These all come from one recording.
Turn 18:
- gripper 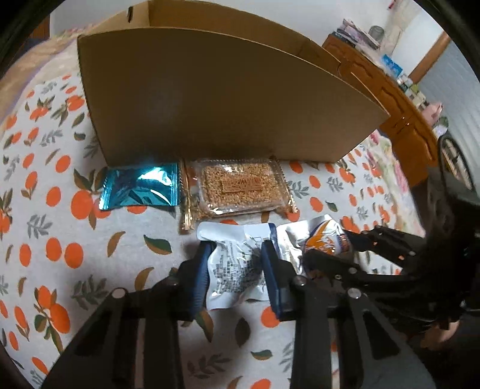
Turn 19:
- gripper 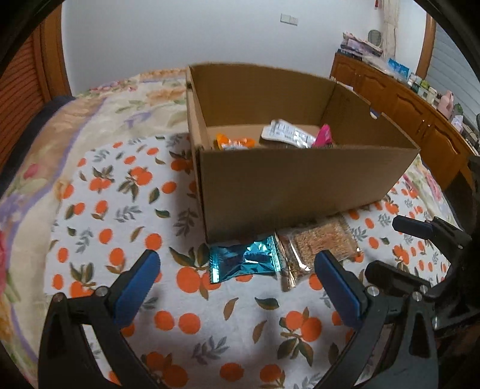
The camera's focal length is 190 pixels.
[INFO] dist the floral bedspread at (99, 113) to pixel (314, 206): 58.6cm
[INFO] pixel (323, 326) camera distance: 14.1cm
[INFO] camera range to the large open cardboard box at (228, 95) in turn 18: 10.6cm
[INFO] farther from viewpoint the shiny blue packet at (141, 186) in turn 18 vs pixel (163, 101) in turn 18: the shiny blue packet at (141, 186) in turn 18
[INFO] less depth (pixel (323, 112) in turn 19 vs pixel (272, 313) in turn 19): pixel (272, 313) in turn 19
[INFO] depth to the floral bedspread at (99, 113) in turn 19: 38.3cm
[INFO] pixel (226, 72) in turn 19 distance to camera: 25.2cm
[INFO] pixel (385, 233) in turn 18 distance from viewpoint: 15.6cm
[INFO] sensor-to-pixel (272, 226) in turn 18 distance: 15.8cm
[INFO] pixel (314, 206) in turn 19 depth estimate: 17.8cm
